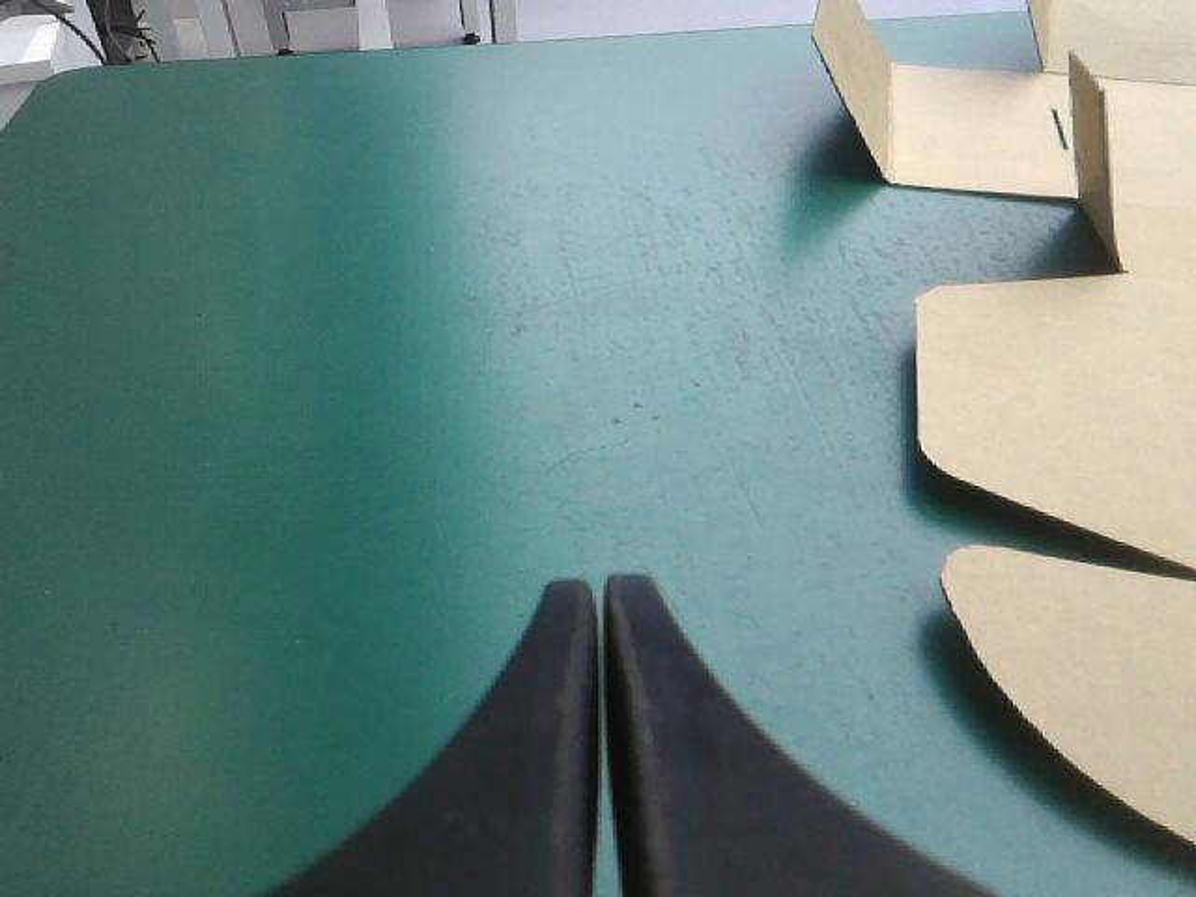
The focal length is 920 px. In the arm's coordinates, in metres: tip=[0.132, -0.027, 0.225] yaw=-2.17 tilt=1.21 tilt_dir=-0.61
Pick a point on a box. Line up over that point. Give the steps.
Box: pixel (1066, 430)
Spot straight below the gripper: below the image
Offset right in the image ≈ 0.203 m
Offset up in the image ≈ 0.212 m
Image right, in the arm's axes = (cos(yaw), sin(yaw)) = (cos(-2.17), sin(-2.17)) = (-0.564, -0.826)
Image up, in the arm's axes = (-sin(yaw), cos(yaw)) = (0.826, -0.564)
Move = offset right × image right + offset up × image up = 0.203 × (-0.564, -0.826) + 0.212 × (0.826, -0.564) = (0.061, -0.287) m
Goal = tip + move = (0.132, -0.027) + (0.061, -0.287) = (0.193, -0.314) m
Length of the move = √(0.061² + (-0.287)²) = 0.293 m
Already lined up (within 0.02 m)? 0.293 ≥ 0.02, so no
